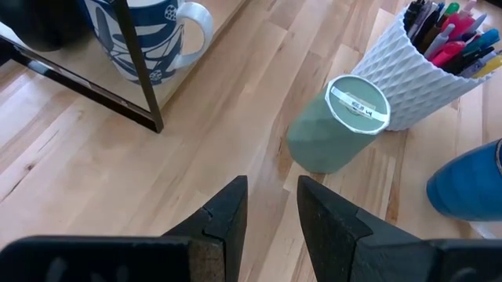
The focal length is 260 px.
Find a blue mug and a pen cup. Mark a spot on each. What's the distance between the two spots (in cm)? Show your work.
Blue mug: at (464, 185), depth ≈ 28.0 cm
Pen cup: at (419, 87), depth ≈ 28.1 cm
Gap across the image ≈ 12.0 cm
Depth gap = 28.1 - 28.0 = 0.1 cm
Total distance = √(gap across the image² + depth gap²) = √(12.0² + 0.1²) = 12.0 cm
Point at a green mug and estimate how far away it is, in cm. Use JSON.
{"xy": [340, 122], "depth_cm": 23.6}
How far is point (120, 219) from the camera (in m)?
0.256
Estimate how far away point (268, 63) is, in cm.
37.9
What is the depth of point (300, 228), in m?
0.288
